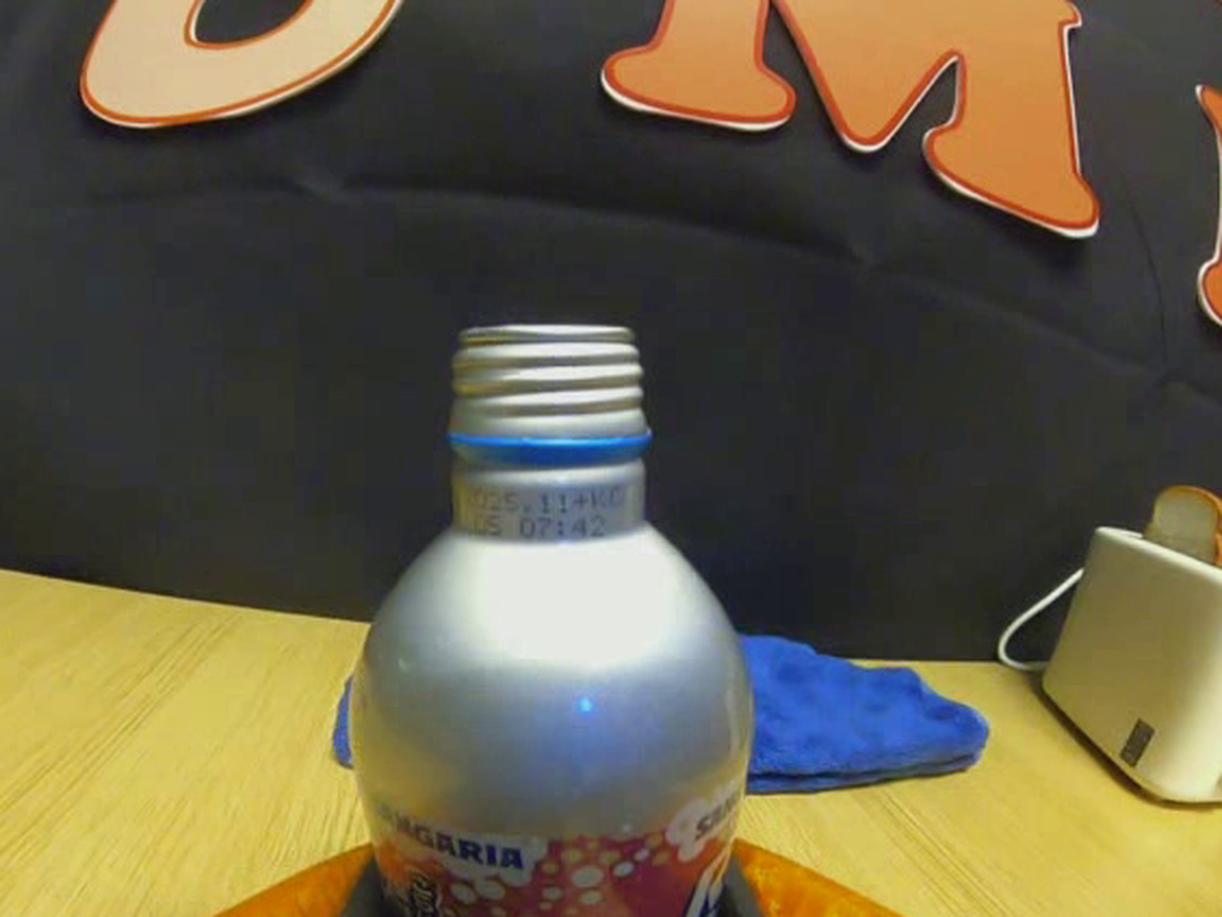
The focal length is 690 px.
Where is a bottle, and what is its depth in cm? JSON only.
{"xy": [551, 681], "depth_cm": 8.5}
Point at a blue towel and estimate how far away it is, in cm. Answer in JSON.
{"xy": [859, 725], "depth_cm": 35.8}
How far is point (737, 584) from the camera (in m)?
0.51
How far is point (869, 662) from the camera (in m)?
0.55
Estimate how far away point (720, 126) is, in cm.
38.1
